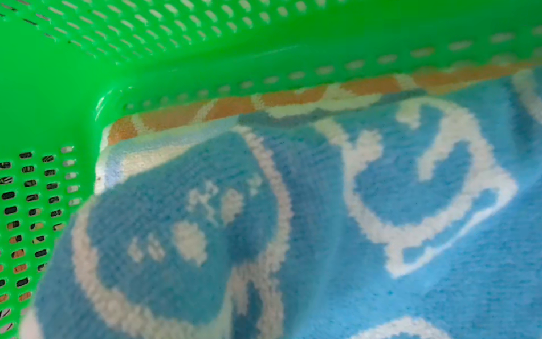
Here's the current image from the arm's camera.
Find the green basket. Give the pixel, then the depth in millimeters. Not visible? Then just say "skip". column 8, row 30, 134 mm
